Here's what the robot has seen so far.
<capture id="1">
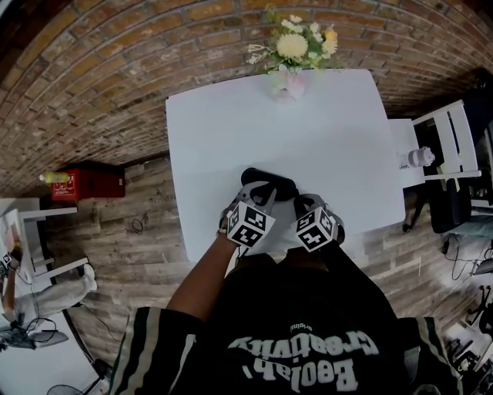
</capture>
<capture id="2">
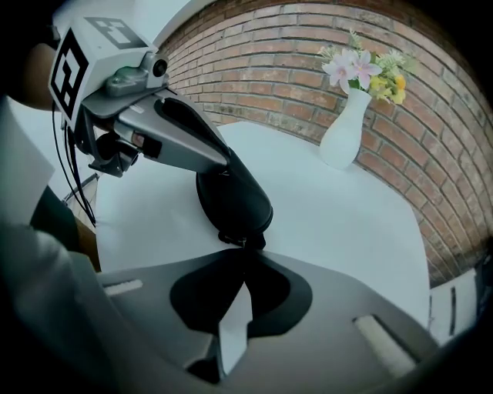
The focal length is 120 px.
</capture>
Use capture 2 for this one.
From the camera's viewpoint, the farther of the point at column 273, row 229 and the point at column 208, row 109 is the point at column 208, row 109.
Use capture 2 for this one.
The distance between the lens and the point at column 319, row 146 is 37.4 centimeters.
